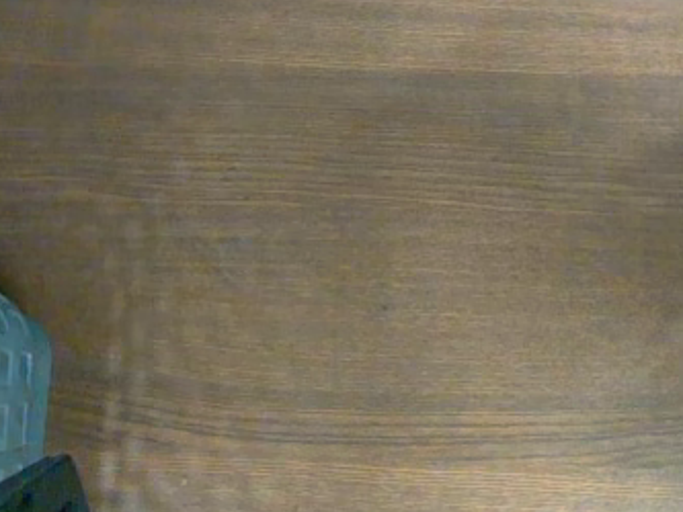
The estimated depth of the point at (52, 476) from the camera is 10 centimetres.
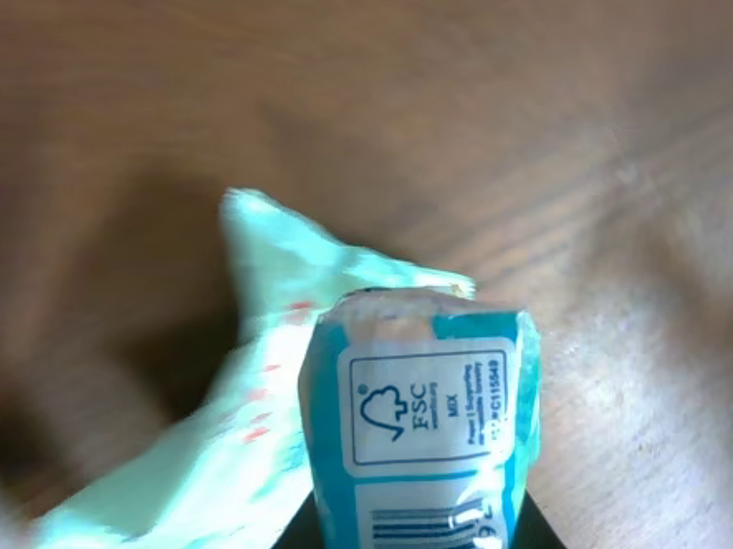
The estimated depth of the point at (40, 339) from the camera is 17 centimetres.
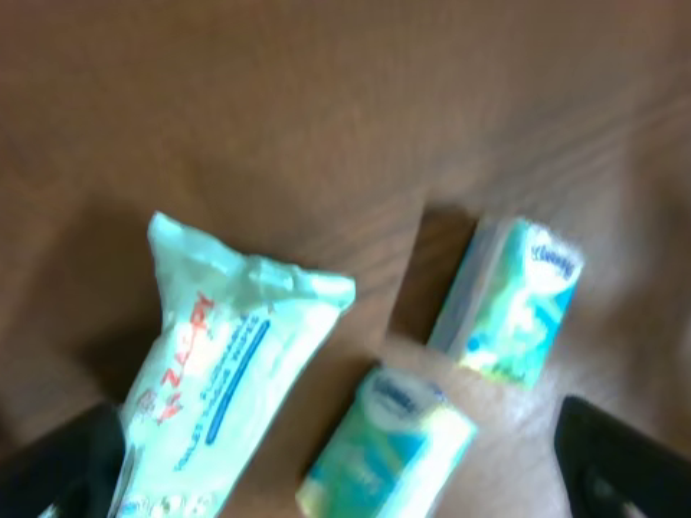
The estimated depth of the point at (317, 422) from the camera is 22 centimetres.
